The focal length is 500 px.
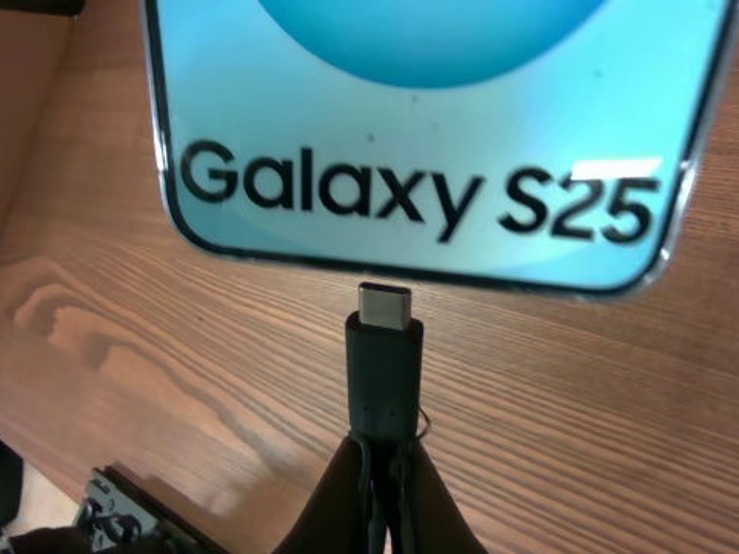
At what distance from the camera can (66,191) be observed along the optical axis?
69.6 centimetres

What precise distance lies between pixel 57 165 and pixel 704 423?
816 mm

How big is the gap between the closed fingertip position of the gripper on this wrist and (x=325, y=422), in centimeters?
34.0

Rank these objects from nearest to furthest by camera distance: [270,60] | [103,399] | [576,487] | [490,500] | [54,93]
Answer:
[270,60] < [576,487] < [490,500] < [103,399] < [54,93]

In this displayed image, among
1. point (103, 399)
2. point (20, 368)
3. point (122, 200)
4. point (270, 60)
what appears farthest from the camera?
point (20, 368)

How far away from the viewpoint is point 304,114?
6.3 centimetres

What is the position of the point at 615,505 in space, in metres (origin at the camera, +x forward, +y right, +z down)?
(0.306, 0.153, 0.143)

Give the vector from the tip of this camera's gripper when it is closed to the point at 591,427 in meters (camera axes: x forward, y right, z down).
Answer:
(0.225, 0.143, 0.063)

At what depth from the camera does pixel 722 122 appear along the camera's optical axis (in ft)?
1.04

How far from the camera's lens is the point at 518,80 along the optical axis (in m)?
0.06

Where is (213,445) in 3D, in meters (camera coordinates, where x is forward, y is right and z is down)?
(0.477, -0.148, 0.160)

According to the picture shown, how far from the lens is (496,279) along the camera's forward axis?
6.6cm

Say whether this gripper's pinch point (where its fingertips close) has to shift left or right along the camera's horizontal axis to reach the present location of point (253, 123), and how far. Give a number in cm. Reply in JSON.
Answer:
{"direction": "left", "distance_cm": 1.7}

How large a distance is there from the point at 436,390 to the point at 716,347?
18.5 cm

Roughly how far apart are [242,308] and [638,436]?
353 millimetres

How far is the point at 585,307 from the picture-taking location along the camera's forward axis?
33.6 cm

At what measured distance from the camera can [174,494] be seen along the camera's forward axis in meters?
0.49

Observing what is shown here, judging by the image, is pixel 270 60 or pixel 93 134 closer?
pixel 270 60

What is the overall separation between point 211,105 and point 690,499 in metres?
0.34

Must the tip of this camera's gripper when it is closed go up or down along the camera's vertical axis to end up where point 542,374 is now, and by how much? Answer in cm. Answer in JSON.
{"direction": "down", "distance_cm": 3.3}

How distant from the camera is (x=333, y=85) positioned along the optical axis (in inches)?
2.40

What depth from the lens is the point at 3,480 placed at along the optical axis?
1.95m

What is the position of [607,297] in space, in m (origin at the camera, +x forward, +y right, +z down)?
(0.064, 0.031, 0.003)

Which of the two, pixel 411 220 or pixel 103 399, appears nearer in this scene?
pixel 411 220

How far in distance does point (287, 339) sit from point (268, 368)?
1.30 inches

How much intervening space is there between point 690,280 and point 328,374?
0.912 ft

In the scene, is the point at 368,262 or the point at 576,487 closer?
the point at 368,262
